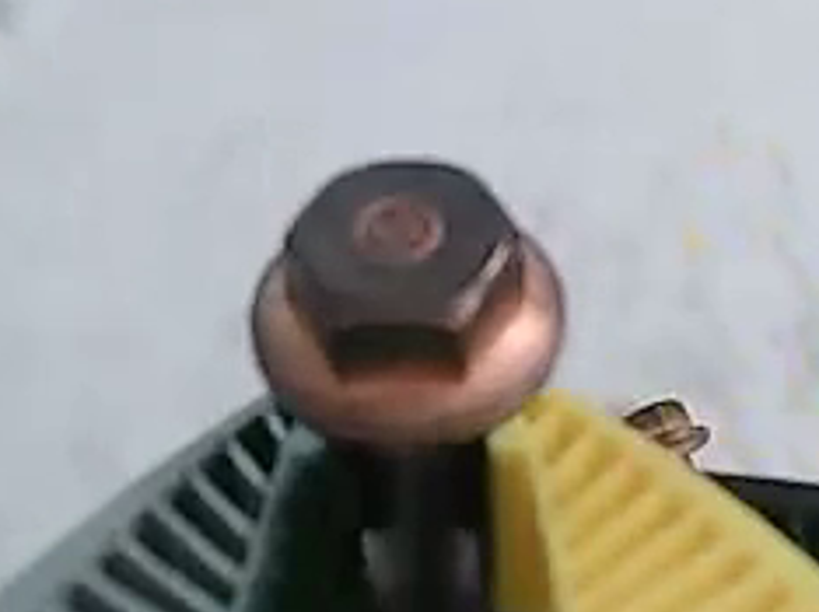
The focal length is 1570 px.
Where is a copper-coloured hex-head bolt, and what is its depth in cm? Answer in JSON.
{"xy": [404, 309], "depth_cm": 11.6}
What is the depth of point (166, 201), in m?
0.347
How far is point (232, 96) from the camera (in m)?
0.365
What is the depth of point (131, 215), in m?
0.343
